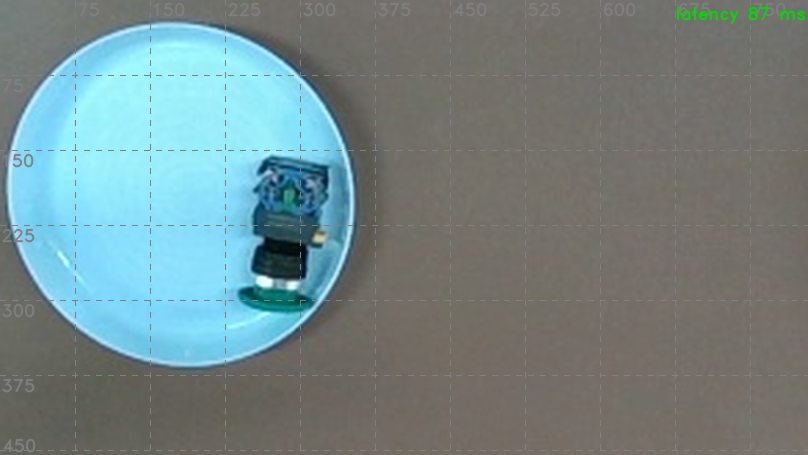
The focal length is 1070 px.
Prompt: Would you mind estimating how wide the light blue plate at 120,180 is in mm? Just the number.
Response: 183

